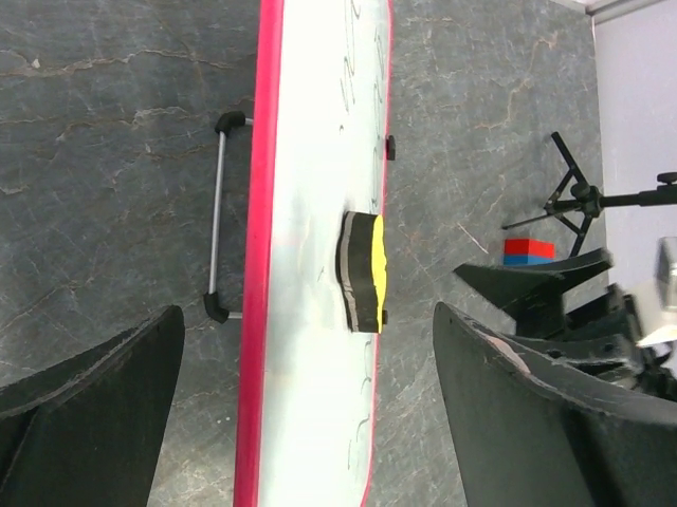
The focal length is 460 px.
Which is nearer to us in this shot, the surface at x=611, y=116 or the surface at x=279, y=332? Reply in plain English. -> The surface at x=279, y=332 is nearer.
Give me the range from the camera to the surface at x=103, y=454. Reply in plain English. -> Somewhere near 3.5 inches.
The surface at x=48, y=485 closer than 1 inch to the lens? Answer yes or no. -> No.
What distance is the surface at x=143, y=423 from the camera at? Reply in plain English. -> 4.3 inches from the camera.
